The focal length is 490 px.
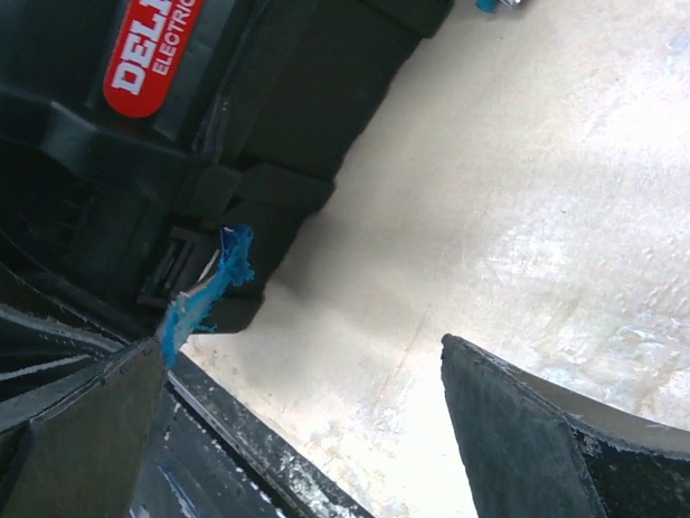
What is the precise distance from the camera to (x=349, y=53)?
24.7cm

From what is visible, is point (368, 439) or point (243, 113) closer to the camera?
point (243, 113)

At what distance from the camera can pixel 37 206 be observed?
0.714 ft

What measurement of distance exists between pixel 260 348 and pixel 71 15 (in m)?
0.24

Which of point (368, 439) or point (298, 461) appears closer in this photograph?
point (368, 439)

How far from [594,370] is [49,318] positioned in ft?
0.66

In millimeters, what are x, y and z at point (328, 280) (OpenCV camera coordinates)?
(-11, 13, 305)

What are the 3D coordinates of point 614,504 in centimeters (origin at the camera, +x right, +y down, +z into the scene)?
(3.6, 3.3, 6.7)

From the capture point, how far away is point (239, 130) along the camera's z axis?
0.729ft

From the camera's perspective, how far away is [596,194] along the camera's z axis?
198 millimetres

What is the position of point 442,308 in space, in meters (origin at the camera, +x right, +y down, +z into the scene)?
(0.047, 0.024, 0.242)

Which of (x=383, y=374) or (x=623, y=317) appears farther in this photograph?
(x=383, y=374)

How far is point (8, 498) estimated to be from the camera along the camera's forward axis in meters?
0.07

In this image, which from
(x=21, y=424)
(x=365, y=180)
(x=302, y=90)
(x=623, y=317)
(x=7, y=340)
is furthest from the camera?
(x=365, y=180)

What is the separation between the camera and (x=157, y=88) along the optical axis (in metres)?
0.20

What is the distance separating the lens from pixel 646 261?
7.20 inches

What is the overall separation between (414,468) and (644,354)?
4.61 inches

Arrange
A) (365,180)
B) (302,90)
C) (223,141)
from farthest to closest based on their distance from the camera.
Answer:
(365,180) → (302,90) → (223,141)

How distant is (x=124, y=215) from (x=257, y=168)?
7.1 centimetres

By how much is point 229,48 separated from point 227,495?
300mm

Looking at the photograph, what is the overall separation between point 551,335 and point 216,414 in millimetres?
274

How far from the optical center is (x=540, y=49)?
223mm

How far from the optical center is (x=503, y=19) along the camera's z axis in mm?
240
